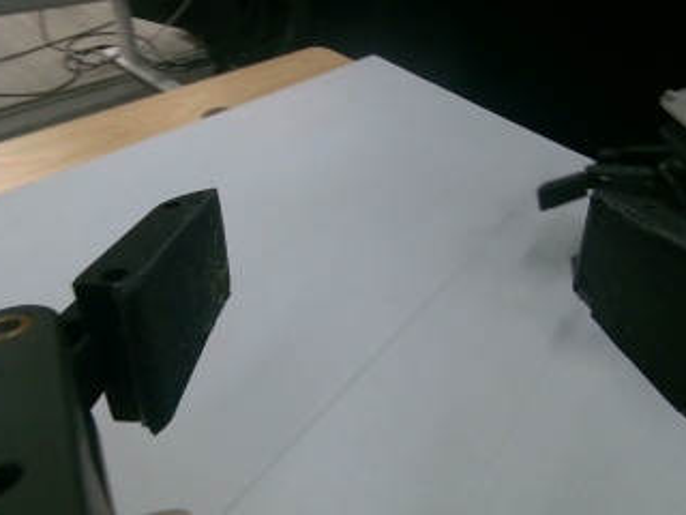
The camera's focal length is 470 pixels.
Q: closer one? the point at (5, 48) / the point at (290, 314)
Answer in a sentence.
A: The point at (290, 314) is closer.
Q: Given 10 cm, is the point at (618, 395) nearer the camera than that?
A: no
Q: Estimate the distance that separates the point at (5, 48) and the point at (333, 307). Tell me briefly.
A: Straight line: 236.0 cm.
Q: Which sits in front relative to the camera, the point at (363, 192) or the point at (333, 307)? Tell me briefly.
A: The point at (333, 307).
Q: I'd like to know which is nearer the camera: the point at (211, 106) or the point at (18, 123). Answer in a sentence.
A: The point at (211, 106) sits closer.
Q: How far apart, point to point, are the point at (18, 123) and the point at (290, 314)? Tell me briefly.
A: Estimated: 177.9 cm.
